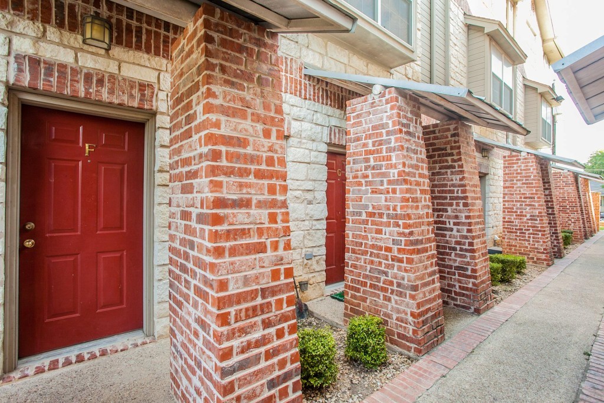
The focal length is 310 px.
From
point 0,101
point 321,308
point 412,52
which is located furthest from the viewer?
point 412,52

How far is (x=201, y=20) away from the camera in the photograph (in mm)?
1761

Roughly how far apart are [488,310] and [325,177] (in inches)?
112

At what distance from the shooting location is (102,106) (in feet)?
9.27

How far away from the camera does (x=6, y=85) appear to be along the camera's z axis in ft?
7.67

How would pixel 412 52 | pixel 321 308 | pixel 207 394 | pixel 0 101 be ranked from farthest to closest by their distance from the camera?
pixel 412 52
pixel 321 308
pixel 0 101
pixel 207 394

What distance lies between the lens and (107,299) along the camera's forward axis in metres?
3.01

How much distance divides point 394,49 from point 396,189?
3.47 metres

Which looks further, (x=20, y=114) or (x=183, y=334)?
(x=20, y=114)

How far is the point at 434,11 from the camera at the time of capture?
6.88m

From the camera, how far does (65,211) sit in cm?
278

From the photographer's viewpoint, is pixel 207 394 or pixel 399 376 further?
pixel 399 376

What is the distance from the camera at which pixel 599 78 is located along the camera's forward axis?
2.45 metres

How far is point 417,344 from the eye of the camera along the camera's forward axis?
2967 mm

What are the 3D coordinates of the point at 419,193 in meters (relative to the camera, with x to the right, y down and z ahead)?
(1.22, -0.08, 3.19)

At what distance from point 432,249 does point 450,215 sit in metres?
1.13

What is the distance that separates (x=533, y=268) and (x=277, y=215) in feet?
23.5

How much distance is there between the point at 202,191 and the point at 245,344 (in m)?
0.90

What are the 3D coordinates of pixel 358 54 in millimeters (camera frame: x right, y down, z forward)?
(976, -2519, 5297)

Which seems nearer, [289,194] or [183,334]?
[183,334]

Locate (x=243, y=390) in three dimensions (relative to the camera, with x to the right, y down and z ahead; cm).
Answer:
(-32, 105, 171)

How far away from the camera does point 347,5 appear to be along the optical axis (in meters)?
4.57

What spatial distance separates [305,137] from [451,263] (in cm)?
263
